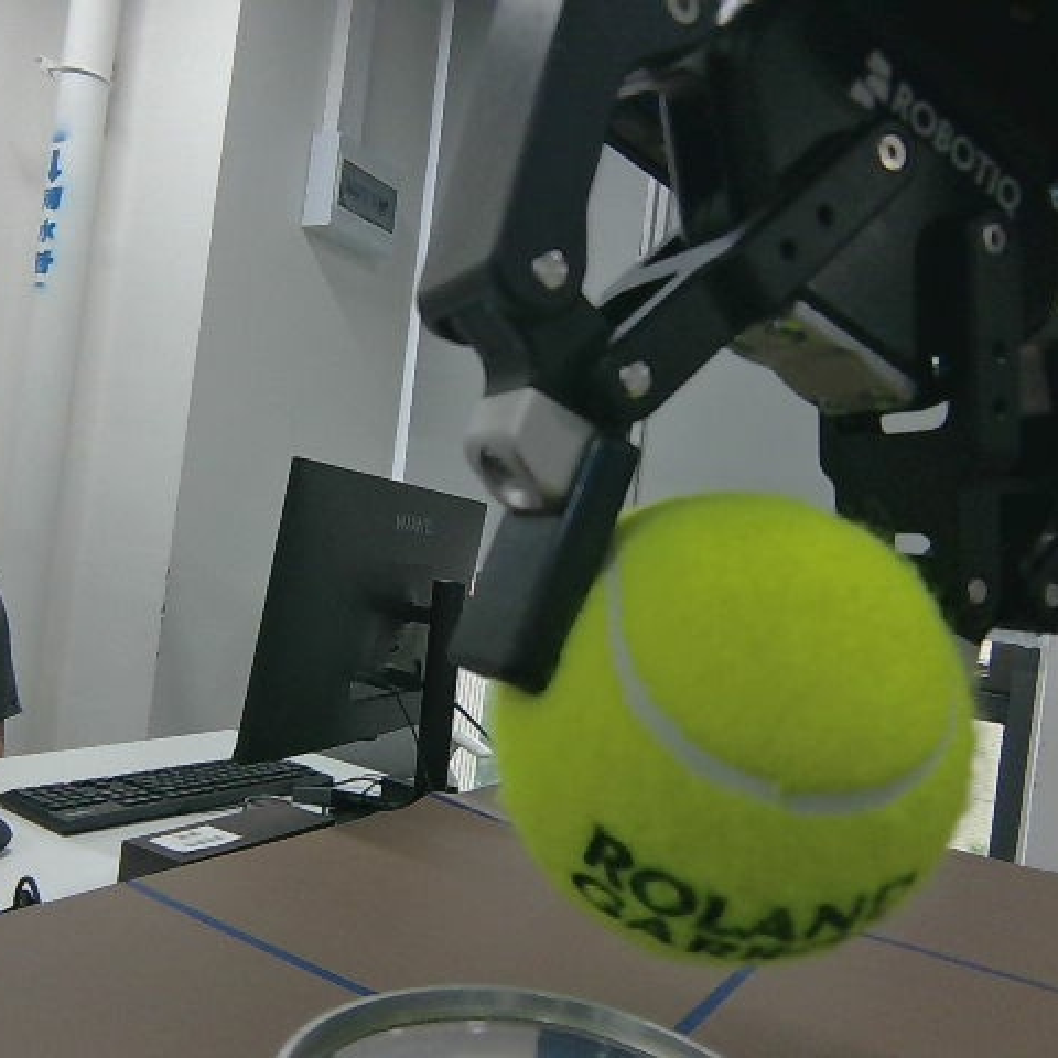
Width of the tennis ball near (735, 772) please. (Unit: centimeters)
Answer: 5.7cm
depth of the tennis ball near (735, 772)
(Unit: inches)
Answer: 5.0in
